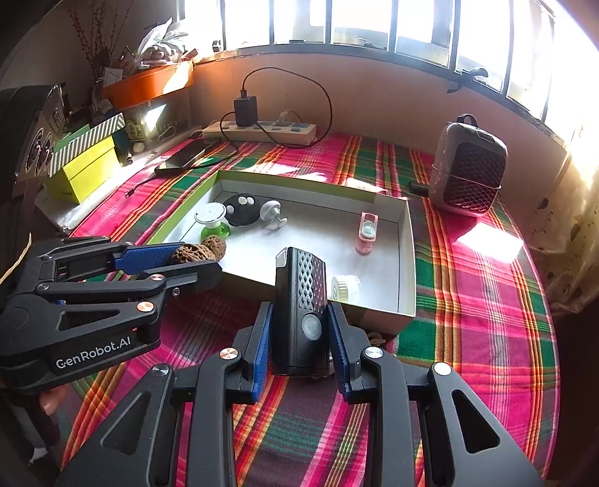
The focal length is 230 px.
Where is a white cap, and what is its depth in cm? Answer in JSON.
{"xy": [345, 287], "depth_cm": 17.1}
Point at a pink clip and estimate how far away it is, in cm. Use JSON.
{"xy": [367, 230], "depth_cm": 22.0}
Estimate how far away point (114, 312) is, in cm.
6.4
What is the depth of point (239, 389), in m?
0.07
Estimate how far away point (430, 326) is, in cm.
17.4
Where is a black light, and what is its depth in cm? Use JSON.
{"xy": [301, 311], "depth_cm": 10.4}
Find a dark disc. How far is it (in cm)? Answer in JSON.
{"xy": [242, 210], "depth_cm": 24.5}
